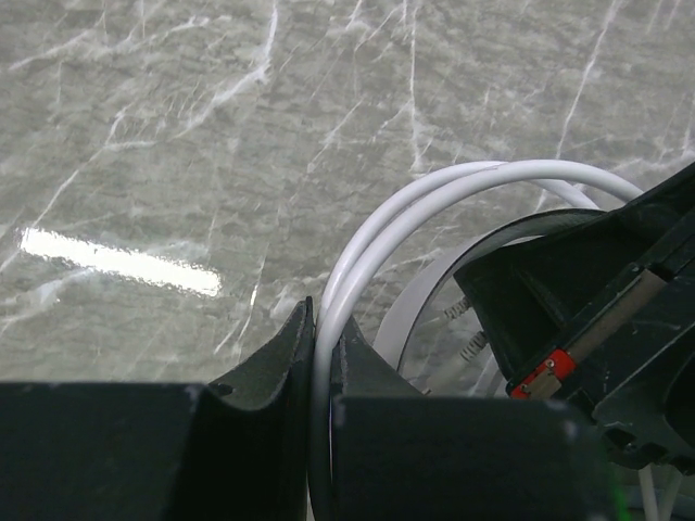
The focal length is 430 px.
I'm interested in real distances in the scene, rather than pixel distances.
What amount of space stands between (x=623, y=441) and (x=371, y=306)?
7.25 inches

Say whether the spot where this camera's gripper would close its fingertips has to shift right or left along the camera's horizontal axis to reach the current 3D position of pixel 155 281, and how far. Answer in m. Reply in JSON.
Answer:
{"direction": "left", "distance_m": 0.110}

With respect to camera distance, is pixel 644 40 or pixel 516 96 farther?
pixel 644 40

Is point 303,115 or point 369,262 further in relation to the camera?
point 303,115

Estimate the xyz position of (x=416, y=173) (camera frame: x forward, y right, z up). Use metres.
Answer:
(0.313, 0.052, 0.066)

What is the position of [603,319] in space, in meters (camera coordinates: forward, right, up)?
(0.110, 0.067, -0.015)

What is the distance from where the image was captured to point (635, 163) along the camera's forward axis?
1.212 feet

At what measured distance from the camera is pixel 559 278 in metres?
0.146

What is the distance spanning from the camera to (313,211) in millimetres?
289

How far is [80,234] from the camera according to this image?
0.823 feet

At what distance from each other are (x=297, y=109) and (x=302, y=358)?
244mm

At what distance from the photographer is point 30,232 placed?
0.245 meters

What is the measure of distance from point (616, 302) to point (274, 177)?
224 mm

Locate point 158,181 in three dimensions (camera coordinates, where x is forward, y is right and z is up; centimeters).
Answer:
(26.7, -11.9, 5.1)

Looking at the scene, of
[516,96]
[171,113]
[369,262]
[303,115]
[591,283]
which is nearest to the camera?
[369,262]

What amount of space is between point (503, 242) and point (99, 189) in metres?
0.236

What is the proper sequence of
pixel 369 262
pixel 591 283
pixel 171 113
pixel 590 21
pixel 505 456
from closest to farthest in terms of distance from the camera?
pixel 505 456 < pixel 369 262 < pixel 591 283 < pixel 171 113 < pixel 590 21

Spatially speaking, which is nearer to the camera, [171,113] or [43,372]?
[43,372]

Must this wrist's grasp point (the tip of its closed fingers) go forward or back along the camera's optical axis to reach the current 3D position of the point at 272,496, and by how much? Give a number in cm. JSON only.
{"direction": "back", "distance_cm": 8.8}

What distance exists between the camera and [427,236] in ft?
1.007

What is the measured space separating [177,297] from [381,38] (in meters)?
0.243

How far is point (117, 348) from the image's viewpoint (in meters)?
0.246

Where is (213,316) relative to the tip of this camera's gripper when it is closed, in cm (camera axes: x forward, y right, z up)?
(11.3, -7.6, -1.5)

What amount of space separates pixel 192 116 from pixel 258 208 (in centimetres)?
7.5

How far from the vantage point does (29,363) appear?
0.234 m

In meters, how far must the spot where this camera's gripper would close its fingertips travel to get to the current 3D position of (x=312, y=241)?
0.141

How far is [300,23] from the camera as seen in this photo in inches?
12.21
